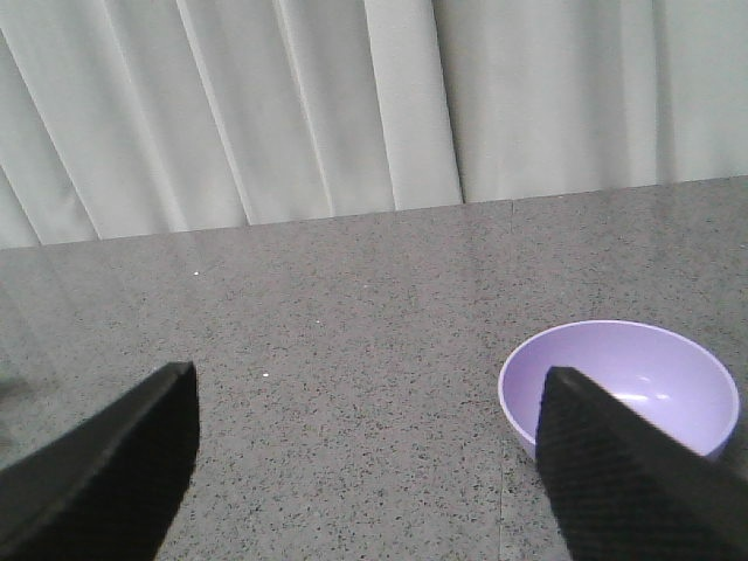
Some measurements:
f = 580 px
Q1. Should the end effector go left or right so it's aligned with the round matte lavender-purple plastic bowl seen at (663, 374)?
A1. right

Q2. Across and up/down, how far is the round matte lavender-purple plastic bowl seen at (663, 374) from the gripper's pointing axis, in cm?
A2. right 20.1, down 14.4

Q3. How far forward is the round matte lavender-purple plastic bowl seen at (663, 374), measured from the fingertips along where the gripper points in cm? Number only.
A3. 23.8

